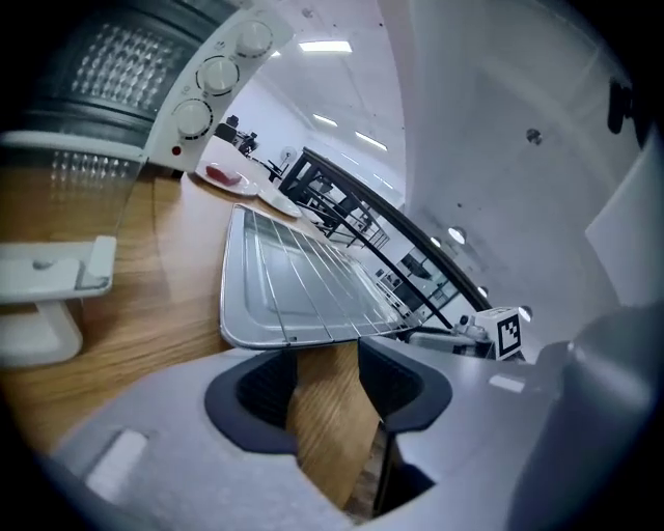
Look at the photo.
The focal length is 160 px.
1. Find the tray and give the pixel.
(302, 295)
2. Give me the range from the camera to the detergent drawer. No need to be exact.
No detergent drawer visible.
